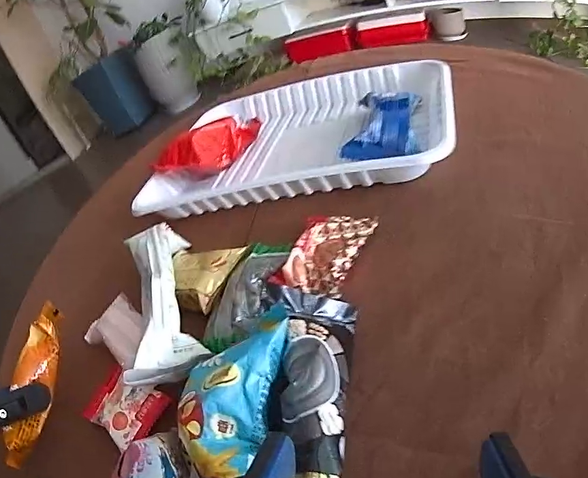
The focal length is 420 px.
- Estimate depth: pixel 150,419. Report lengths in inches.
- ~8.5 inches.
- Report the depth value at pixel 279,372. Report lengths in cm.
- ~16.9 centimetres.
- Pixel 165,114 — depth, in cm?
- ~249.6 centimetres.
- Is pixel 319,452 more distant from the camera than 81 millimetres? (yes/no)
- Yes.
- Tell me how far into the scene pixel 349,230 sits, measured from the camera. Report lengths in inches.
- ~10.1 inches.
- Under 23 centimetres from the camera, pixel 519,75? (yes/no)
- No.
